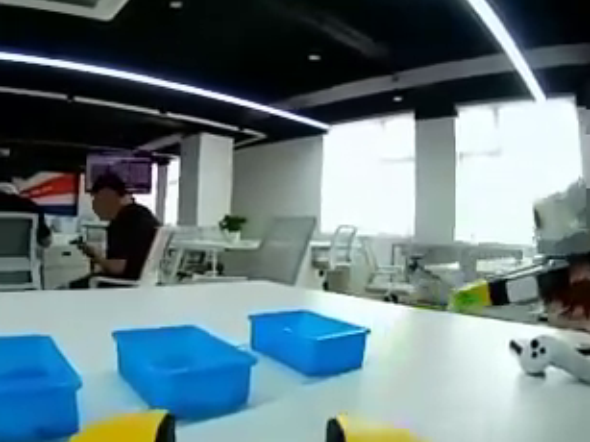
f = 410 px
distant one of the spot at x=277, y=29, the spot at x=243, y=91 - the spot at x=243, y=91
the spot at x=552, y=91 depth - 359 cm
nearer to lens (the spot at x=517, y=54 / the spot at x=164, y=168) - the spot at x=517, y=54
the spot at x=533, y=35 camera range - 292 cm
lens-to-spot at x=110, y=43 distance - 311 cm
